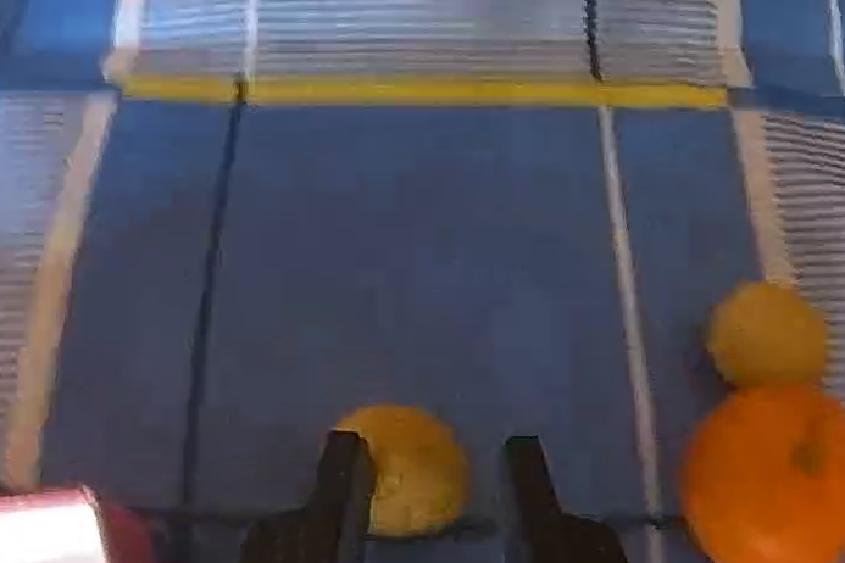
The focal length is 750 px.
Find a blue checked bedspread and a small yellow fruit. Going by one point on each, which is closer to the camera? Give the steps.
Blue checked bedspread: at (434, 241), depth ≈ 17.2 cm
Small yellow fruit: at (417, 472), depth ≈ 13.0 cm
Comparison: 13.0 < 17.2
Closer: small yellow fruit
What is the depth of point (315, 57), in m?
0.19
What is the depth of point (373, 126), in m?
0.19
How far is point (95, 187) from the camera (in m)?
0.17
